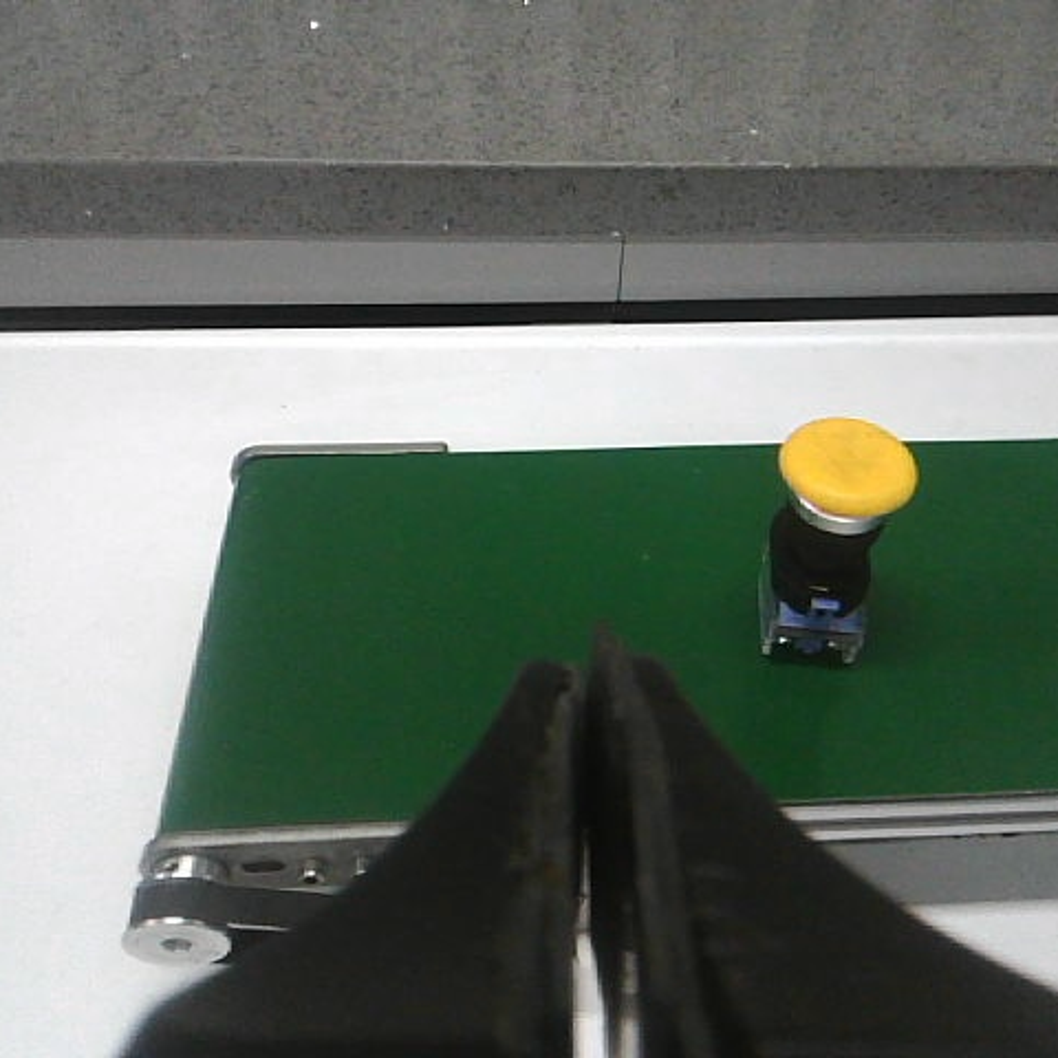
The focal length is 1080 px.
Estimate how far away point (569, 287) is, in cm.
57.8
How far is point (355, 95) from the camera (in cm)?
55.1
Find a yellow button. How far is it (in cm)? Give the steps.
Position in the image: (840, 463)
Edge pixels: (781, 468), (915, 468)
Size in the image = 915 − 781 = 134 px
Physical size ≈ 3.6 cm
Depth = focal length × physical size ÷ size in the image = 1080 × 3.6 ÷ 134 = 29.0 cm
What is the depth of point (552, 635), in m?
0.351
